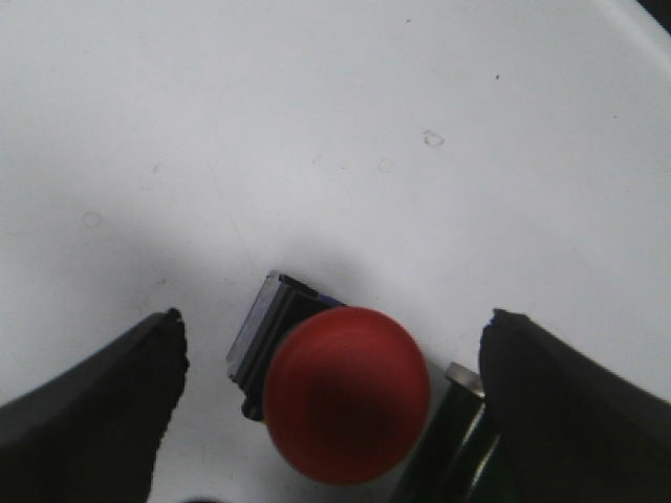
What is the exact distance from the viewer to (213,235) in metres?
0.180

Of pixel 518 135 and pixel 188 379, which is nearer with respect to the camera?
pixel 188 379

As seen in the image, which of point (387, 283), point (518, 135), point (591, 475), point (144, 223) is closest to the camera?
point (591, 475)

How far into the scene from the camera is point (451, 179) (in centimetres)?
21.0

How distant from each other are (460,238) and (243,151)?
0.093 meters

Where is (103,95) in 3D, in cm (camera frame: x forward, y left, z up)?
(17.1, 7.7, 4.4)

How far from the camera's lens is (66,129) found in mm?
167

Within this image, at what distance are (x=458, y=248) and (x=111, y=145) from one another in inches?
5.30

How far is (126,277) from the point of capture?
17.1 cm

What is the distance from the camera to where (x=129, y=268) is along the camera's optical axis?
17.1 centimetres

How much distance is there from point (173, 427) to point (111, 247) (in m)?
0.063

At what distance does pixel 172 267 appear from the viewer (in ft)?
0.575

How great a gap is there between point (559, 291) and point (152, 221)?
169mm

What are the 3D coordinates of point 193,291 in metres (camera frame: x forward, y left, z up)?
(0.177, 0.049, -0.022)

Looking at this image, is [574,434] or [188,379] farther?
[188,379]

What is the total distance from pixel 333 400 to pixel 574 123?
178mm

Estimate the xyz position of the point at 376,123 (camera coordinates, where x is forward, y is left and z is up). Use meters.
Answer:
(0.201, -0.016, 0.041)

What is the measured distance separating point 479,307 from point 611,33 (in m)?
0.142

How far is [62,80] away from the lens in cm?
16.7

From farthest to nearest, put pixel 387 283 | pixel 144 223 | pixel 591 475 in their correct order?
1. pixel 387 283
2. pixel 144 223
3. pixel 591 475

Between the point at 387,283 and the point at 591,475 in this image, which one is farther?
the point at 387,283

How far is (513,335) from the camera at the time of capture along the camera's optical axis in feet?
0.345

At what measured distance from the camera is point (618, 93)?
237mm
